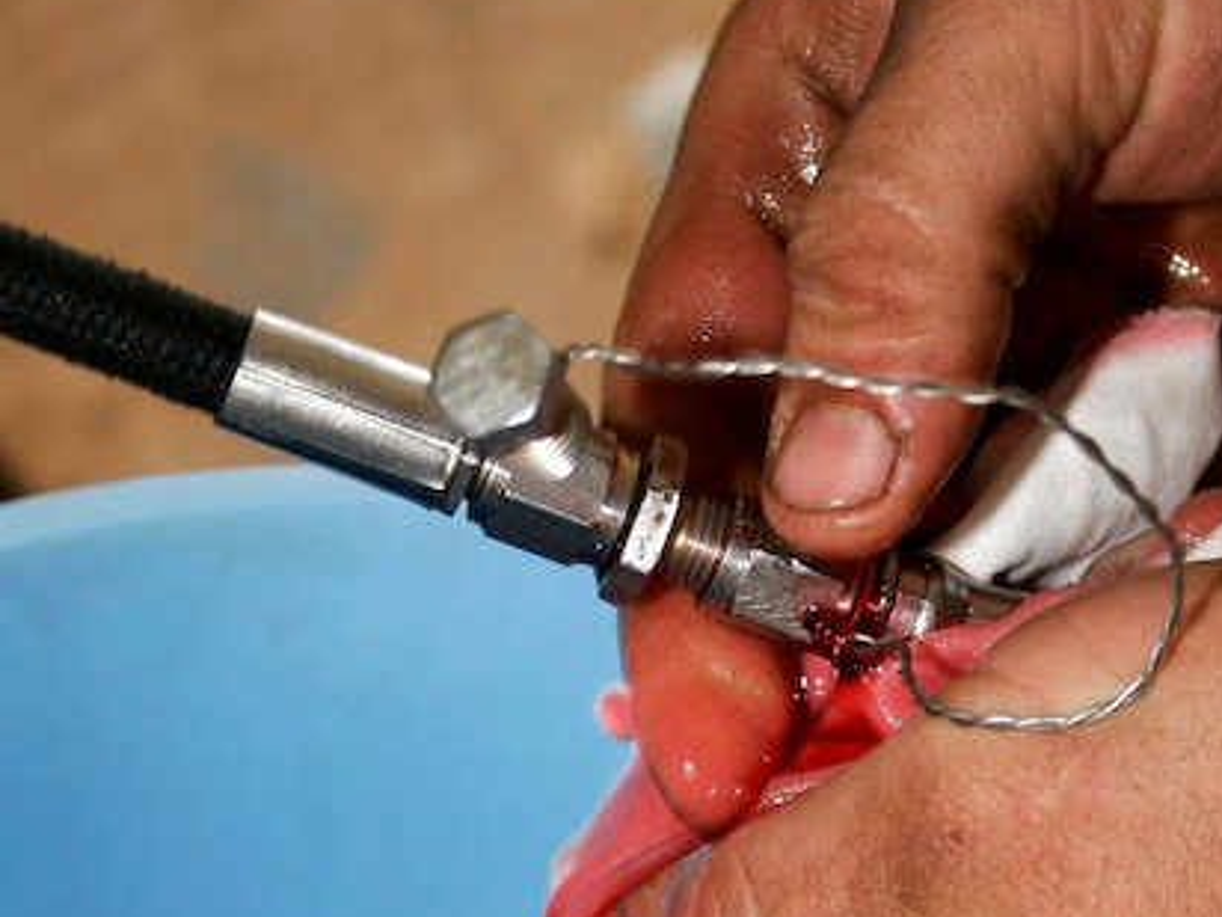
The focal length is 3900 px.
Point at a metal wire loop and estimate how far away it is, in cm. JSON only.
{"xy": [956, 396], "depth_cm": 41.8}
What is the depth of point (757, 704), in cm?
46.3
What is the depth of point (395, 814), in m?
0.547
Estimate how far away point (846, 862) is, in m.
0.431
